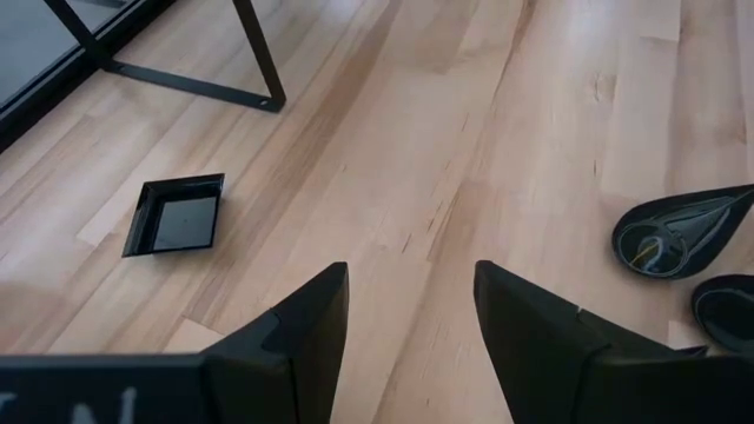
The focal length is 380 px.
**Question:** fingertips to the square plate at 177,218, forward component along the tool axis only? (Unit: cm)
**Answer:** Estimated 16.3 cm.

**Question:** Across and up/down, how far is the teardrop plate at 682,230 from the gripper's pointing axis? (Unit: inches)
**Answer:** Move the gripper 6.9 in right and 1.3 in down.

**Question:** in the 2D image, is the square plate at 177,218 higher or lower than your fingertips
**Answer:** In the 2D image, the square plate at 177,218 appears higher than the fingertips.

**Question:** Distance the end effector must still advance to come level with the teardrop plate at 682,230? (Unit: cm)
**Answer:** 11.8 cm in the pointing direction.

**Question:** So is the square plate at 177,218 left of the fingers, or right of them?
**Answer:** Left, I think.

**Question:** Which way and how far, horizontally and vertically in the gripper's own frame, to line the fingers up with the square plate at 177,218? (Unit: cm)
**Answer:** The alignment correction needed for the square plate at 177,218 in the gripper frame is 15.9 cm left and 4.1 cm down.

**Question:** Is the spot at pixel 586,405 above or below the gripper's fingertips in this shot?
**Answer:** The spot at pixel 586,405 appears below the gripper's fingertips in the shot.

